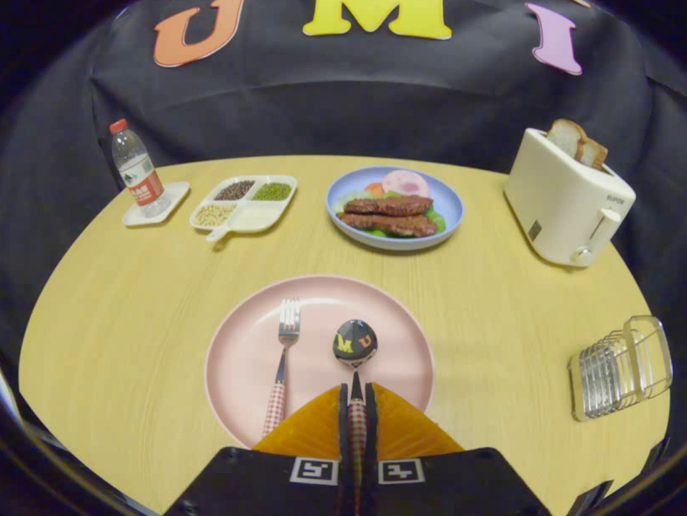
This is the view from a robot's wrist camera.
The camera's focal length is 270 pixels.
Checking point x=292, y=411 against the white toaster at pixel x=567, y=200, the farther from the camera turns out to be the white toaster at pixel x=567, y=200.
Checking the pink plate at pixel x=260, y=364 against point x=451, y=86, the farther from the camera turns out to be point x=451, y=86.
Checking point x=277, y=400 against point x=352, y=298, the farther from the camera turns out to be point x=352, y=298.
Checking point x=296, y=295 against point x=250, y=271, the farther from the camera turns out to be point x=250, y=271.
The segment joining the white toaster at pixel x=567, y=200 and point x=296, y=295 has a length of 362 mm.
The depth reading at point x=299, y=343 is 249 mm.
